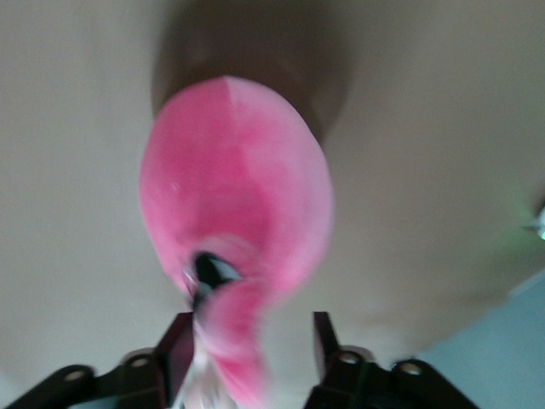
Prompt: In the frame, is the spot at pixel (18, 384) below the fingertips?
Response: yes

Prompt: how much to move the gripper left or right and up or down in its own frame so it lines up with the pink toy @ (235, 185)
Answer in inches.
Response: left by 0.5 and up by 2.7

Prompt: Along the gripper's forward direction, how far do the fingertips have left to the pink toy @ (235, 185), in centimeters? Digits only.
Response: 4.4

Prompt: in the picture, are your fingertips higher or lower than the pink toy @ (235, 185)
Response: lower

